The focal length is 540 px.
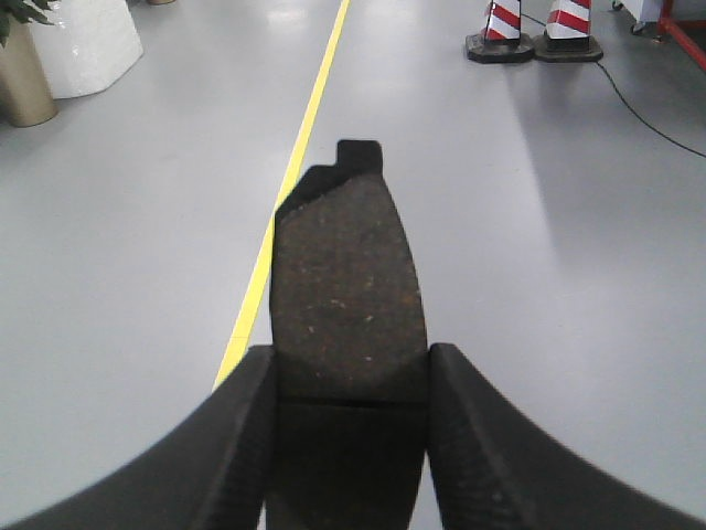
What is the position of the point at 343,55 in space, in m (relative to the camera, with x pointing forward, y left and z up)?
(3.185, 0.051, 1.121)

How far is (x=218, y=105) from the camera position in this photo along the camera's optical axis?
2.77m

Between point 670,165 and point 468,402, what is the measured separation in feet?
7.87

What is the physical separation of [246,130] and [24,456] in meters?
1.64

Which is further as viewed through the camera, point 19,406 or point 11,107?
point 11,107

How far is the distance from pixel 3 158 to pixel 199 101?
0.94m

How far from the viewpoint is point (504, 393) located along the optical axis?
138.3cm

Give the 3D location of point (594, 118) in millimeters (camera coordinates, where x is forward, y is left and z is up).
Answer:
(2451, -1082, 578)

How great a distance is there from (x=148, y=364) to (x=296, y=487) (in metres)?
1.53

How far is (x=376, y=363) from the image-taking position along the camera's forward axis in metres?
0.12

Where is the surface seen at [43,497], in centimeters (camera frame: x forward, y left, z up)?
(124.8, 70.5, -57.1)

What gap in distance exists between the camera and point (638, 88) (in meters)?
2.65

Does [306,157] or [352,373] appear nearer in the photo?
[352,373]

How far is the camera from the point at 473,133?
2.42 metres

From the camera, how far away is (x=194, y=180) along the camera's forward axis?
88.29 inches

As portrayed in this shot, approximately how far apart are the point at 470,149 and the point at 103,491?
2.35 meters

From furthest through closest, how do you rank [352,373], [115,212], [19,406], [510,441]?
[115,212]
[19,406]
[352,373]
[510,441]

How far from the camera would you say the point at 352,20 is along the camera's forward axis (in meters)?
3.64

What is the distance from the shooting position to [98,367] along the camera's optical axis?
1528 millimetres

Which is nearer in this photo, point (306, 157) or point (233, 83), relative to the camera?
point (306, 157)

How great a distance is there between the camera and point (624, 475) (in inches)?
47.85

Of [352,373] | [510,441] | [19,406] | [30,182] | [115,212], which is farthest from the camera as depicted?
[30,182]

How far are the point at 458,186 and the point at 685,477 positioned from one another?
121.9 cm
